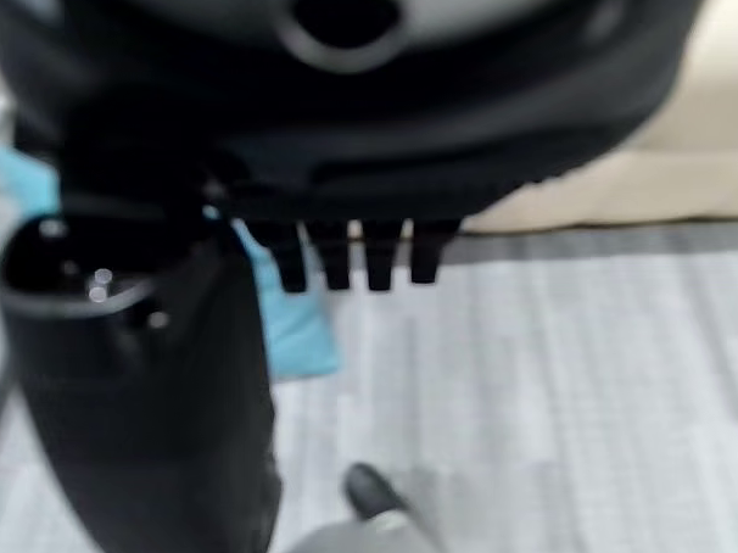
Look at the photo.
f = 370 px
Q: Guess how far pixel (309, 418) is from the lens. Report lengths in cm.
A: About 63.2 centimetres.
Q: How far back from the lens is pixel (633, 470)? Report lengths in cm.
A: About 51.9 centimetres.
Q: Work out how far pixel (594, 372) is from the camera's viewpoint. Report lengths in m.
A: About 0.587 metres.
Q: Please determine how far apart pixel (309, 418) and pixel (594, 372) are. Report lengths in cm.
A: About 48.0 centimetres.
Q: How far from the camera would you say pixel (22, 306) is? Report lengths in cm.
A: About 6.8 centimetres.
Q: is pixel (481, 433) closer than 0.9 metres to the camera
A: Yes.
